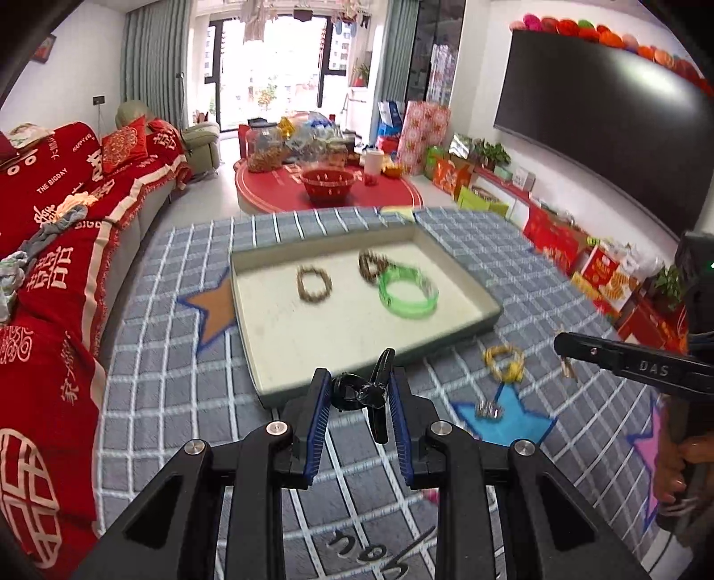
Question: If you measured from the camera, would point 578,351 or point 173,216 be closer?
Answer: Point 578,351

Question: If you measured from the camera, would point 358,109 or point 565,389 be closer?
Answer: Point 565,389

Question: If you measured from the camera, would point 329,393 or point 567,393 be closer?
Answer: Point 329,393

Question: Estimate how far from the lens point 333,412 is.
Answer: Around 23.0cm

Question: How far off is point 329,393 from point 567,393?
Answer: Around 31.5cm

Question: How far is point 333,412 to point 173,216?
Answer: Around 198.4cm

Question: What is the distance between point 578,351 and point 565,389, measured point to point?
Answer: Around 15.6cm

